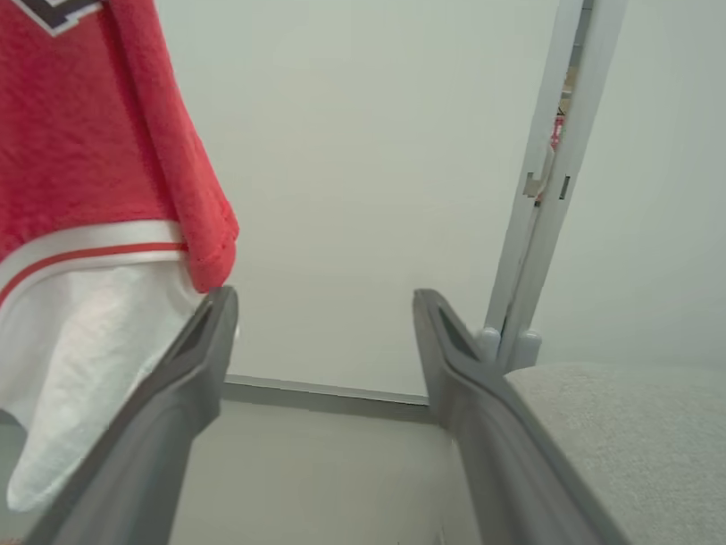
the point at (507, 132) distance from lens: 65.6 cm
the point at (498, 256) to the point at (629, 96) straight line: 28.0 cm
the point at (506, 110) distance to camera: 64.4 cm
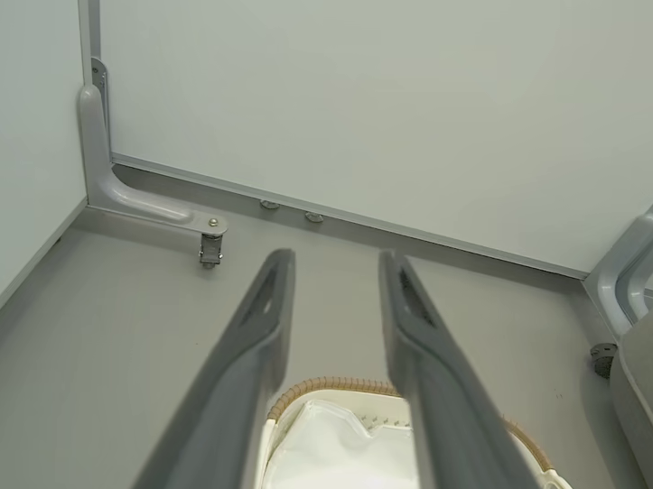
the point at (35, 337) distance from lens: 55.7 cm
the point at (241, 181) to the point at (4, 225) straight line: 37.9 cm
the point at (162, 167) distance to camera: 76.2 cm
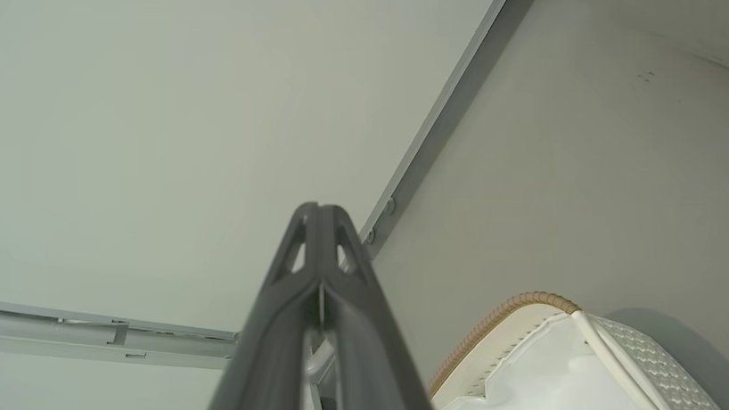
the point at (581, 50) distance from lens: 61.9 cm
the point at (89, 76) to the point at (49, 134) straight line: 12.1 cm
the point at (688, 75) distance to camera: 49.6 cm
